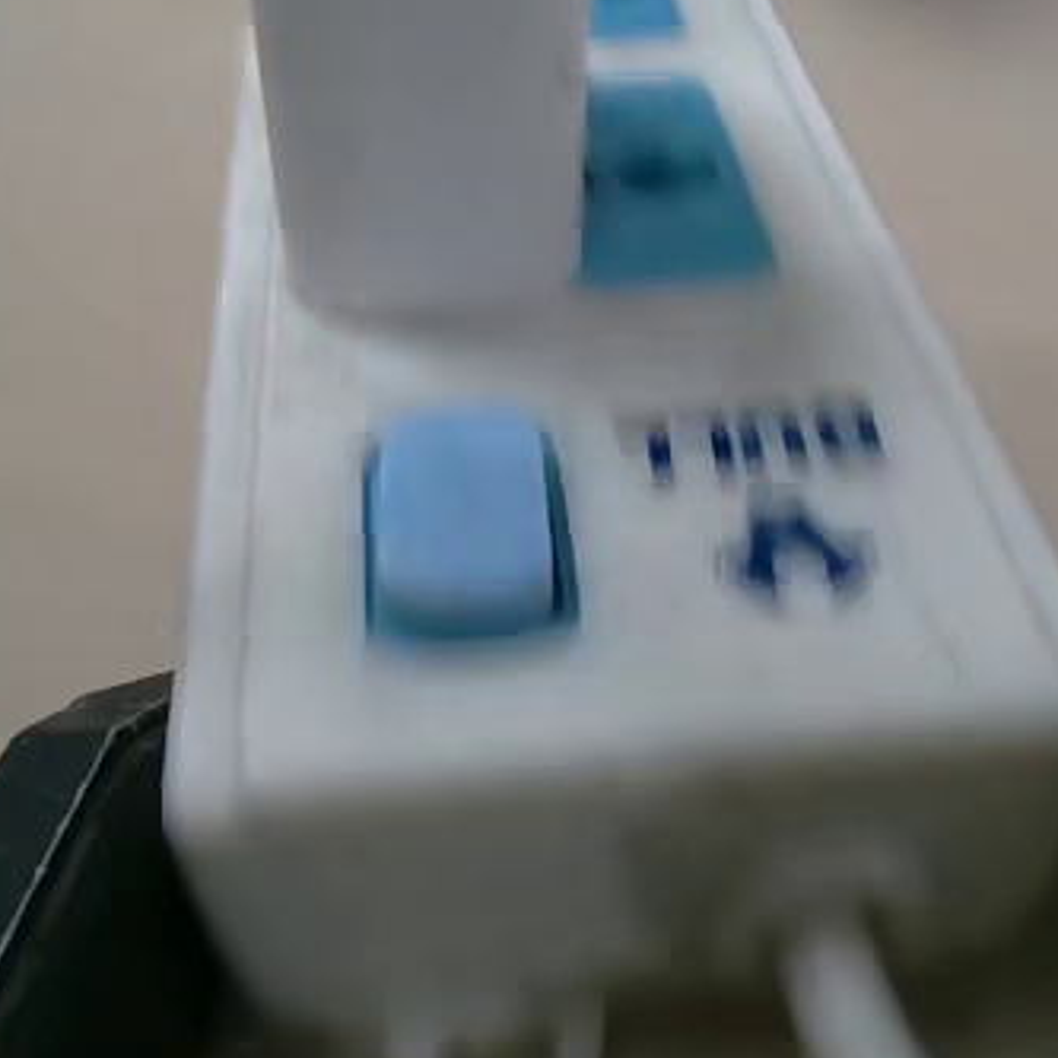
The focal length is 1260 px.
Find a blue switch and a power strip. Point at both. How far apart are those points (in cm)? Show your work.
Blue switch: pixel (465, 522), depth ≈ 7.7 cm
Power strip: pixel (637, 624), depth ≈ 7.5 cm
Difference in the image plane ≈ 1.2 cm
Depth difference = 7.7 - 7.5 = 0.2 cm
Total distance = sqrt(difference in the image plane^2 + depth difference^2) = sqrt(1.2^2 + 0.2^2) = 1.2 cm
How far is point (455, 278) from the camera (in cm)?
9.2
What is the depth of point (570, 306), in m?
0.094
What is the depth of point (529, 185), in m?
0.093
